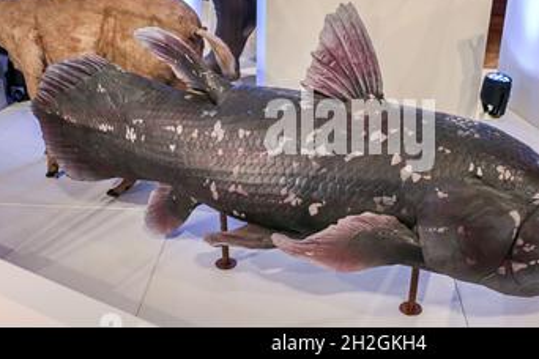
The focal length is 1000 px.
<question>Which of these is closer to the viewer: the metal support rod at 226,252 or the coelacanth fish specimen at 336,194?</question>
<answer>The coelacanth fish specimen.</answer>
<question>Determine the distance from the metal support rod at 226,252 to the coelacanth fish specimen at 336,194. (in m)</question>
<answer>0.66 m.</answer>
